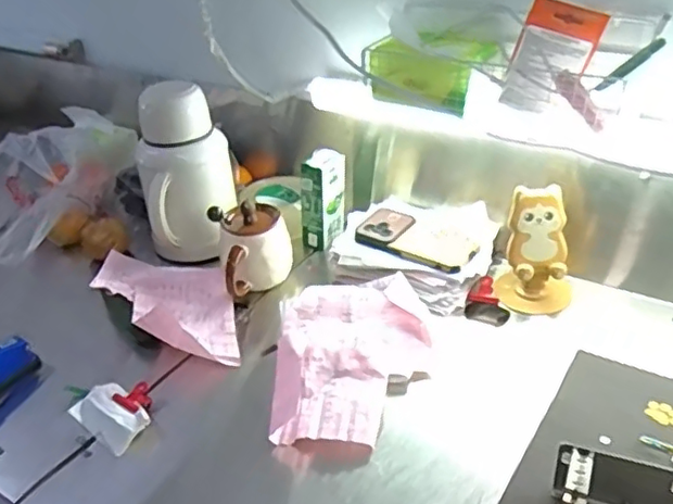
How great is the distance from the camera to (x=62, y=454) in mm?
701

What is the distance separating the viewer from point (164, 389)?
0.771 m

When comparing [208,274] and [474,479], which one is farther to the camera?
[208,274]

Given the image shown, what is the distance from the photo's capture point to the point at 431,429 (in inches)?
26.67

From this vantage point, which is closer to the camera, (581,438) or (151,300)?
(581,438)

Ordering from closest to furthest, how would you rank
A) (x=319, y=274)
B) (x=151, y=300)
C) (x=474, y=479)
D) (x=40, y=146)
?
1. (x=474, y=479)
2. (x=151, y=300)
3. (x=319, y=274)
4. (x=40, y=146)

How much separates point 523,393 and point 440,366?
0.099m

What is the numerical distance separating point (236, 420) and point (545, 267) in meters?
0.511

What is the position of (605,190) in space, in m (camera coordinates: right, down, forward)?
(0.329, -0.075, 0.817)

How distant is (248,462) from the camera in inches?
40.68

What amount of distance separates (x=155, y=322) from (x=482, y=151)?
0.452 meters

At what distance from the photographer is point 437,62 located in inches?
29.61

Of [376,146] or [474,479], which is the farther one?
[376,146]

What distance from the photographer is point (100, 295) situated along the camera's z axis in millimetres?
896

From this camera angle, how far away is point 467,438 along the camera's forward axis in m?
0.664

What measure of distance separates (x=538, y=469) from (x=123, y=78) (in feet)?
3.574

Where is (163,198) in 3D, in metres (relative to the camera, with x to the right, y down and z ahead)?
(-0.232, -0.072, 0.897)

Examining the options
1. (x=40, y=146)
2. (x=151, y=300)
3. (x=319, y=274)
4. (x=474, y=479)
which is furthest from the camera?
(x=40, y=146)

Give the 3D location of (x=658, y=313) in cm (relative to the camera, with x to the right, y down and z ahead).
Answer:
(38.2, 7.3, 79.2)

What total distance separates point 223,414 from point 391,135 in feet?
1.625

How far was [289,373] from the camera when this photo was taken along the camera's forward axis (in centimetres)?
70.3

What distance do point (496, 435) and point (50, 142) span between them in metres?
0.852

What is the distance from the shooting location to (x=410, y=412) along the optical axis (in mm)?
702
